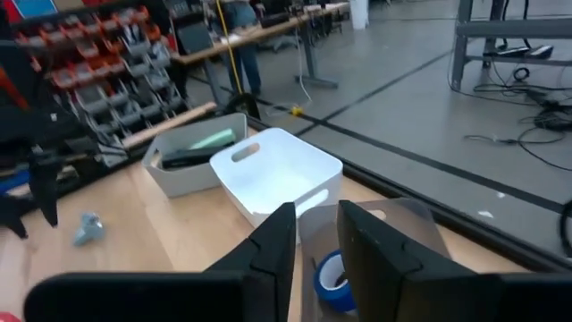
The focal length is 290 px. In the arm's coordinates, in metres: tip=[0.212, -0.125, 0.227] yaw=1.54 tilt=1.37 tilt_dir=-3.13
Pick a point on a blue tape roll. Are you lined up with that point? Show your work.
Blue tape roll: pixel (334, 294)
Spot straight below the gripper: below the image
Offset right in the image ~ -0.004 m
Offset up in the image ~ 0.091 m
Image right, in the arm's axes = (cos(yaw), sin(yaw)) = (cos(1.54), sin(1.54)) = (0.031, 1.000)
Image up, in the arm's axes = (-sin(yaw), cos(yaw)) = (-1.000, 0.031)
Move = offset right * image right + offset up * image up = -0.004 * (0.031, 1.000) + 0.091 * (-1.000, 0.031) = (-0.091, -0.001) m
Target = tip + move = (0.212, -0.125) + (-0.091, -0.001) = (0.121, -0.126) m
Length of the move = sqrt((-0.091)**2 + (-0.001)**2) = 0.091 m
Lined up (within 0.02 m)? 0.091 >= 0.02, so no
